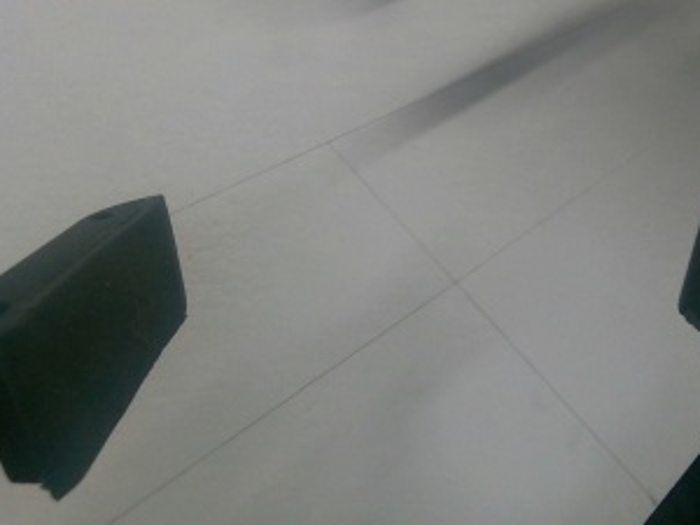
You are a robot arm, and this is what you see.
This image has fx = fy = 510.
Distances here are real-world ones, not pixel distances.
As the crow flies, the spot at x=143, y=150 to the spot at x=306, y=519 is 17.1 centimeters.
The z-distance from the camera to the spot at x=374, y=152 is 24.6 centimeters.
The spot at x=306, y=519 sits 16.2 centimeters from the camera.
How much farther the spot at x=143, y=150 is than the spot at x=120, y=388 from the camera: 16.2 centimeters.
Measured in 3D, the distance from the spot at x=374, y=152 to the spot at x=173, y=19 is 13.9 centimeters.
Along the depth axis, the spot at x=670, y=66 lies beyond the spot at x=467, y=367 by 10.9 centimeters.
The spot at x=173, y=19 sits 28.5 centimeters from the camera.
